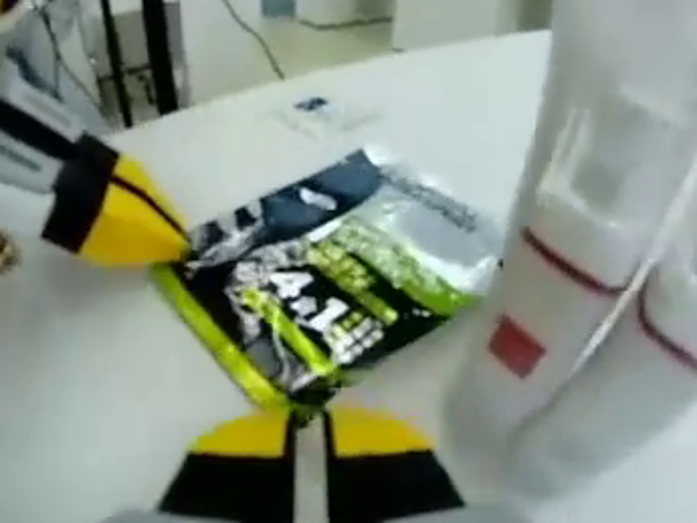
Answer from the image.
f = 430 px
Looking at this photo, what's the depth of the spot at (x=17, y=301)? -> Around 157 millimetres
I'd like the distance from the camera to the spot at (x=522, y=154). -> Around 278 millimetres
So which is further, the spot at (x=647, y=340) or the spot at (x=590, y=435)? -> The spot at (x=590, y=435)
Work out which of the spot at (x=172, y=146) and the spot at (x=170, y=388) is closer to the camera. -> The spot at (x=170, y=388)
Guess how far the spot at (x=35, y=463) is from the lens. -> Around 107 millimetres
